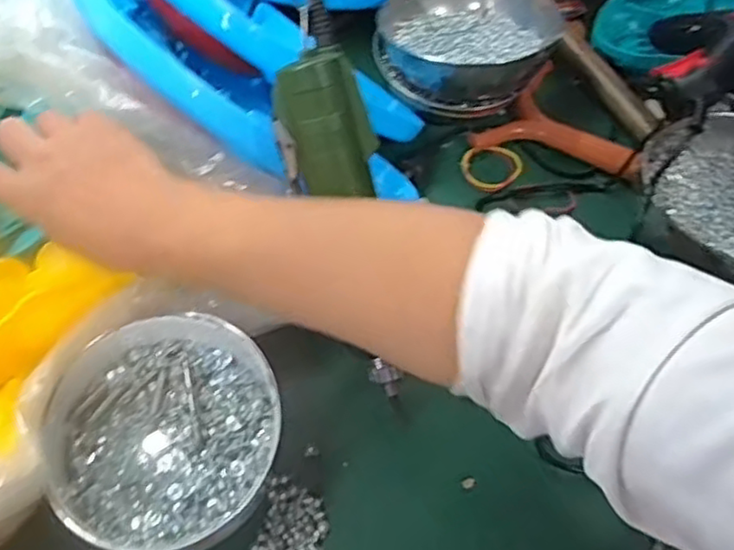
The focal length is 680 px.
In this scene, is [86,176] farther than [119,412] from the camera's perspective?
No

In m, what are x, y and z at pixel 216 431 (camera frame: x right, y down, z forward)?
(-0.100, 0.100, 0.442)

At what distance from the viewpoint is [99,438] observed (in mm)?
435

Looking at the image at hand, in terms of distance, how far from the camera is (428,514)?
1.456ft

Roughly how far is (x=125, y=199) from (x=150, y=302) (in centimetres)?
11.3

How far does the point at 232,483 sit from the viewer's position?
0.43 meters

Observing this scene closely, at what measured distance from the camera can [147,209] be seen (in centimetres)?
34.8

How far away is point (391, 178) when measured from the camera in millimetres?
554

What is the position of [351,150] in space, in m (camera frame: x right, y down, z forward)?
(-0.011, -0.074, 0.394)

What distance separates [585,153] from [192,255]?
376 millimetres

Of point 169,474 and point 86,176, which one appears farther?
point 169,474

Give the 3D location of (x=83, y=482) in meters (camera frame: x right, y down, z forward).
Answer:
(-0.179, 0.128, 0.418)

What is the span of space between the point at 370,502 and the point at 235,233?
0.661 feet

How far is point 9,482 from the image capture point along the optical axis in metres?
0.35

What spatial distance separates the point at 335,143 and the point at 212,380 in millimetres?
184

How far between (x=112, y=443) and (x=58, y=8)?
0.953 ft

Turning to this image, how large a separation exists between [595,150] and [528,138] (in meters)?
0.06

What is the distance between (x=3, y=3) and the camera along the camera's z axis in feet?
1.36

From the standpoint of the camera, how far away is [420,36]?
623mm

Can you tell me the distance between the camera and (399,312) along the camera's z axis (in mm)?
335

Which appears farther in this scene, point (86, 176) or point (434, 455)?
point (434, 455)
